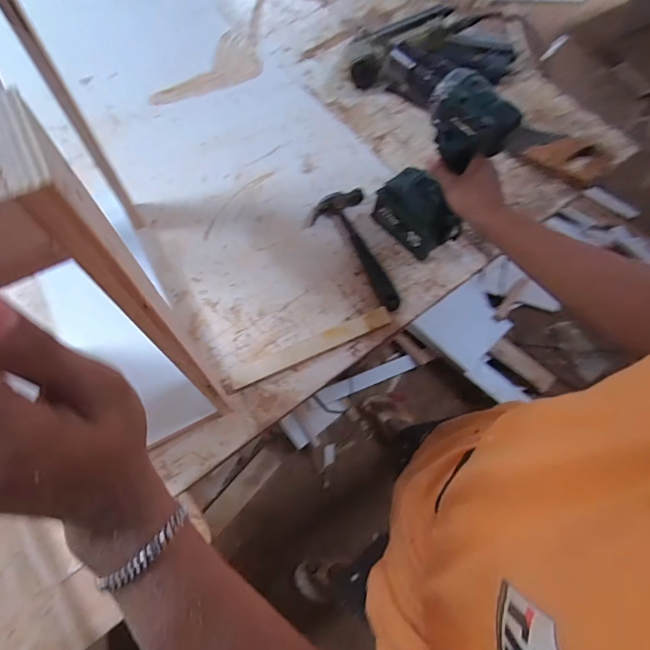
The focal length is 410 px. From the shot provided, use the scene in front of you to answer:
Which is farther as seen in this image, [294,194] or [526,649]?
[294,194]

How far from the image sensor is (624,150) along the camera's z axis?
874mm

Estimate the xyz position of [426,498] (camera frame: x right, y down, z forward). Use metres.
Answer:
(0.115, 0.202, 0.477)

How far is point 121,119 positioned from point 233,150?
9.47 inches

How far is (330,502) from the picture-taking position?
4.349 ft

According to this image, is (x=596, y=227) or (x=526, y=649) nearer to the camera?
(x=526, y=649)

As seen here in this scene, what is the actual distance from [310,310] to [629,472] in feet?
1.68

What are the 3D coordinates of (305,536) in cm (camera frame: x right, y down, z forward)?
(-6.8, 67.7, 127.5)

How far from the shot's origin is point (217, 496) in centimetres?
124.8

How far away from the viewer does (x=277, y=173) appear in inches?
31.64

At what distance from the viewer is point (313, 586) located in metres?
1.19

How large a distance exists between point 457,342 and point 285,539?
86.9 centimetres

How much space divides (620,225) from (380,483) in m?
1.43

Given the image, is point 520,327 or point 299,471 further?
point 520,327

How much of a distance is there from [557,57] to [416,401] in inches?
74.97

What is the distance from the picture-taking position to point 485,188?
1.820 ft

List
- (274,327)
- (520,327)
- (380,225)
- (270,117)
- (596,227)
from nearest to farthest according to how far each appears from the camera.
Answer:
(274,327)
(380,225)
(270,117)
(520,327)
(596,227)

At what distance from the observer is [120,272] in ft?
0.75

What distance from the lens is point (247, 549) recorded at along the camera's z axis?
1235mm

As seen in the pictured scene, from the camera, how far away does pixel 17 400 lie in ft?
0.47

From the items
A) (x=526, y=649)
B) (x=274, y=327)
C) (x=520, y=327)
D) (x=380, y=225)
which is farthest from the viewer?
(x=520, y=327)

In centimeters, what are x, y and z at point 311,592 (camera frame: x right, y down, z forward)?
(-4.5, 79.6, 118.2)

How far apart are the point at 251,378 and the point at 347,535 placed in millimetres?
894
